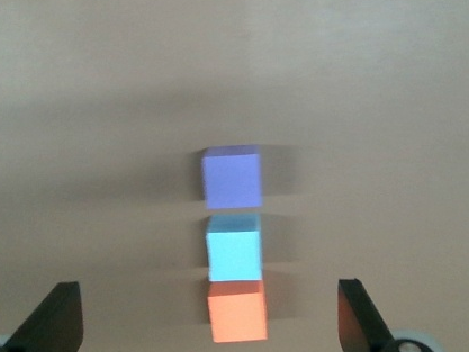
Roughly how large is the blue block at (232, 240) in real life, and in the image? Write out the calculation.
Physical size ≈ 7.8 cm
Opposite edges: (232, 214), (234, 280)
Apparent size = √((234 − 232)² + (280 − 214)²) = 66 px
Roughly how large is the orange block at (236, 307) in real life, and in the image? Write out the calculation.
Physical size ≈ 6.8 cm
Opposite edges: (235, 281), (239, 341)
Apparent size = √((239 − 235)² + (341 − 281)²) = 60 px
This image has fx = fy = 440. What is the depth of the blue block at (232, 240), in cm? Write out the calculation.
Distance from the camera = focal length × physical size ÷ apparent size = 440 × 7.8 ÷ 66 = 52.0 cm
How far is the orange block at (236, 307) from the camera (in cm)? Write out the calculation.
Distance from the camera = focal length × physical size ÷ apparent size = 440 × 6.8 ÷ 60 = 49.9 cm
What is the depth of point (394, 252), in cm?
54.1
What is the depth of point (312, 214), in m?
0.539
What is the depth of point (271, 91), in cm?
51.5
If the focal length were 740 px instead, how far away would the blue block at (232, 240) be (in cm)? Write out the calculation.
Distance from the camera = focal length × physical size ÷ apparent size = 740 × 7.8 ÷ 66 = 87.5 cm
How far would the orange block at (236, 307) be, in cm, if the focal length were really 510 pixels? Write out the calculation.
Distance from the camera = focal length × physical size ÷ apparent size = 510 × 6.8 ÷ 60 = 57.8 cm
